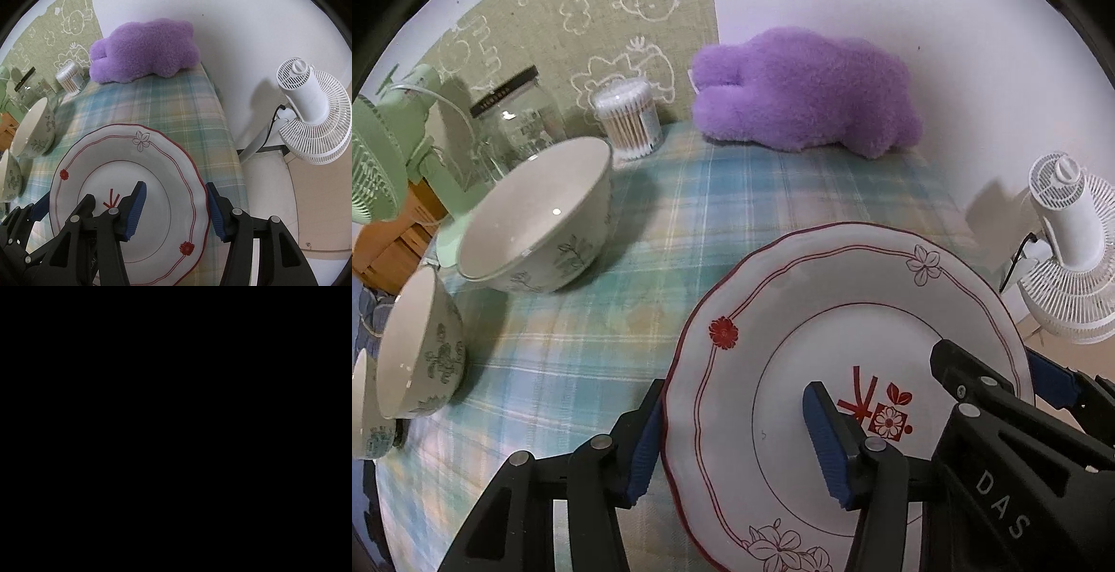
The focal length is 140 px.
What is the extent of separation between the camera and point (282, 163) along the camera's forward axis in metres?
0.85

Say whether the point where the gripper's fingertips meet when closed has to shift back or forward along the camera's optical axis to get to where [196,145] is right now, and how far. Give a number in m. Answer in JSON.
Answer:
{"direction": "forward", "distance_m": 0.032}

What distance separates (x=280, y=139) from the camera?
2.422 feet

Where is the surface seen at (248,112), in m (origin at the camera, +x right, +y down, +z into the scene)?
(0.302, -0.156, 0.486)

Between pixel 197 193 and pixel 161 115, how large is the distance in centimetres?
12.5

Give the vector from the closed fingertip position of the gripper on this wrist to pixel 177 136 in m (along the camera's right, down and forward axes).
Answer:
(0.002, -0.054, 0.040)

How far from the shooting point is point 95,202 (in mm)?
120

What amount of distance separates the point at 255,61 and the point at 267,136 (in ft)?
0.74

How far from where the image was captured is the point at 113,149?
5.10 inches

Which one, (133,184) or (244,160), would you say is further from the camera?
(244,160)

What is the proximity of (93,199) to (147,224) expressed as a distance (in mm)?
64

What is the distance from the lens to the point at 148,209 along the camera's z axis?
4.50 inches

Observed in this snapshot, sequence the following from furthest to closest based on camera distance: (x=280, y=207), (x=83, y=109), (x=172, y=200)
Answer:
(x=280, y=207)
(x=83, y=109)
(x=172, y=200)

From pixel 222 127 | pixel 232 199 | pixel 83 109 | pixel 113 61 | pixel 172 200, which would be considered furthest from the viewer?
pixel 83 109

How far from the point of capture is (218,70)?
12.50 inches

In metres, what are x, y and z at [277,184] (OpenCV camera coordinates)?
(0.773, 0.258, 0.786)

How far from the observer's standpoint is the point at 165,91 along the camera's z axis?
0.690 ft

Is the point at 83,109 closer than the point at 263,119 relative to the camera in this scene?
Yes

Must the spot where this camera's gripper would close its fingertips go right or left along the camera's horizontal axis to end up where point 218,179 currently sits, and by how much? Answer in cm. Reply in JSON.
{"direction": "right", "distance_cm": 4.6}

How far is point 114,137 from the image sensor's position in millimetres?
128

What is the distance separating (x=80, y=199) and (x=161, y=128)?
13.6 cm

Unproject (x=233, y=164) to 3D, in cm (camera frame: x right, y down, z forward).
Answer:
(6.9, 1.6, 14.9)

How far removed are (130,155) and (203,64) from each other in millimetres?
315

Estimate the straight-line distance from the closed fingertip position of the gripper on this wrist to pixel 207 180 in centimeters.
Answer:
3.7

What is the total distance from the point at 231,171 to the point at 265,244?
98 mm

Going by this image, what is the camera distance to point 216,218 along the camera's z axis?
0.263ft

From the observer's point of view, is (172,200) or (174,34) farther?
(174,34)
